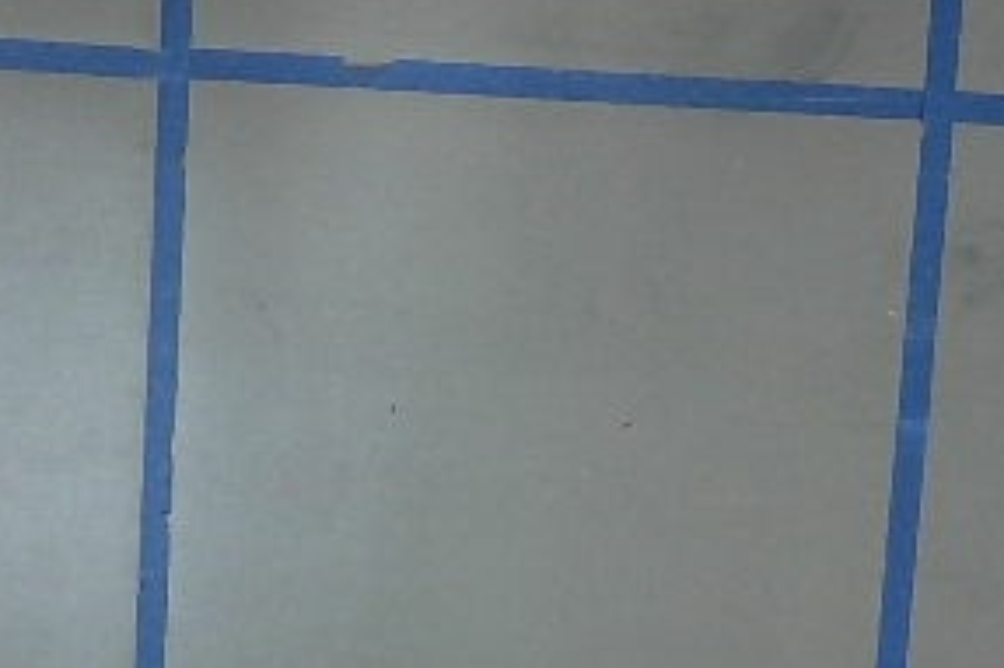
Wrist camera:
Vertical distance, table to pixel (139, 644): 0.0 centimeters.
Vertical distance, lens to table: 51.6 centimeters.
